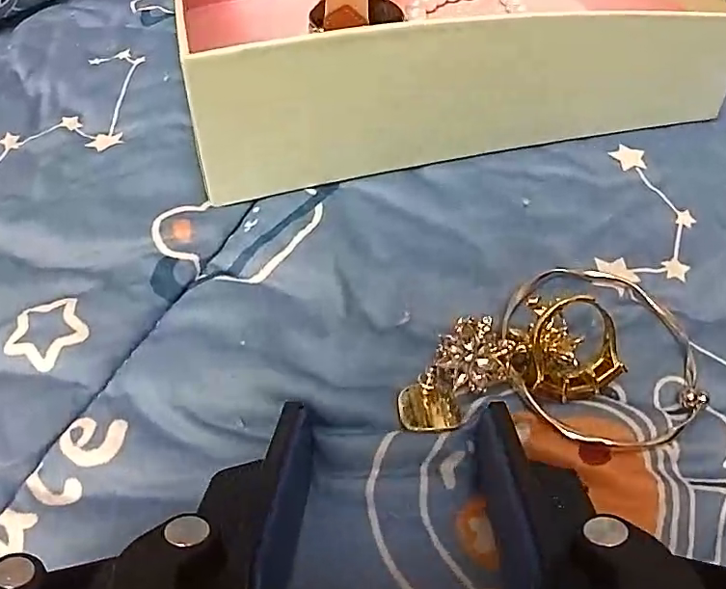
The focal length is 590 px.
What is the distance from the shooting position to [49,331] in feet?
0.425

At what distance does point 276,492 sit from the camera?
0.291ft

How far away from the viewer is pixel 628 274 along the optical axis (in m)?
0.149

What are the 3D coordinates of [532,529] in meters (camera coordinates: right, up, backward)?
(0.024, -0.035, -0.080)

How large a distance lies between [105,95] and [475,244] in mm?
145

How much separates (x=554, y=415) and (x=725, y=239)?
90 millimetres

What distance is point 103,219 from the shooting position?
15.6 centimetres

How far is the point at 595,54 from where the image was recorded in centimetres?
16.0

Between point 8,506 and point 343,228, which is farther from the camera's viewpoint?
point 343,228

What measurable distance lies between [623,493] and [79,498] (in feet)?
0.360

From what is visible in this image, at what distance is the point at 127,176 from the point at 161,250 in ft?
0.115

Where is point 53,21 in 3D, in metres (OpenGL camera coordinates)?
(-0.149, 0.127, -0.233)

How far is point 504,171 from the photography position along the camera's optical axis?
175 millimetres

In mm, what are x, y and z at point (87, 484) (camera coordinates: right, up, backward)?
(-56, -38, -106)

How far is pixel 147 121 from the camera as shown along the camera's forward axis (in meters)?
0.186

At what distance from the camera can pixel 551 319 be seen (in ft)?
0.456

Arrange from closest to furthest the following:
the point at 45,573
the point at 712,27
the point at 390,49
1. the point at 45,573
2. the point at 390,49
3. the point at 712,27

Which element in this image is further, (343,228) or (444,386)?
(343,228)

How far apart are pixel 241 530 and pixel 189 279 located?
80 mm

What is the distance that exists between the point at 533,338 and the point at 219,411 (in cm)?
7.3

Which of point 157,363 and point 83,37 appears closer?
point 157,363

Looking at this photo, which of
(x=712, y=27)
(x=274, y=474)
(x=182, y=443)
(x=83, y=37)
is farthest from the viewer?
(x=83, y=37)

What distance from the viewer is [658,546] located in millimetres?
69
